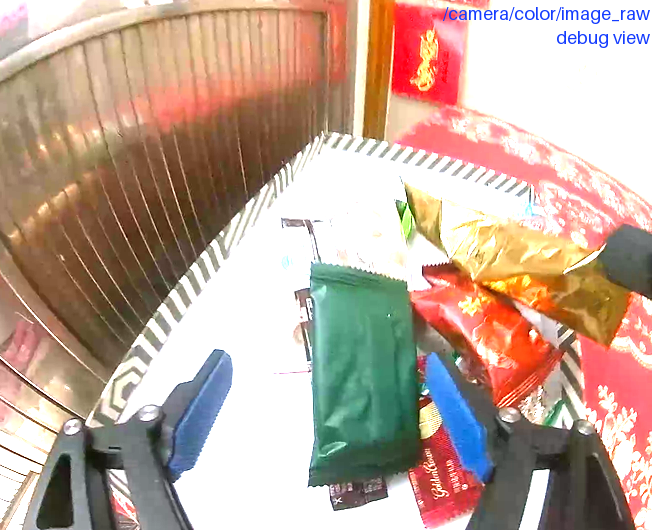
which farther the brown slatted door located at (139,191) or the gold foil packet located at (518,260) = The brown slatted door.
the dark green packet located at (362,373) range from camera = 11.3 cm.
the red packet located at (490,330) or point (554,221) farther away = Point (554,221).
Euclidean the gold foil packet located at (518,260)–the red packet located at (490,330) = 3.5 cm.
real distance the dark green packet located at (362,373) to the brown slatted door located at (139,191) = 33.6 cm.
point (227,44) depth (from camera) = 30.3 cm.
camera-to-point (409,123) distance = 70.2 cm.
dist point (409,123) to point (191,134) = 57.7 cm.
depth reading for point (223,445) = 11.9 cm.
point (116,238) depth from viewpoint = 29.5 cm.
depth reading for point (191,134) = 33.6 cm.
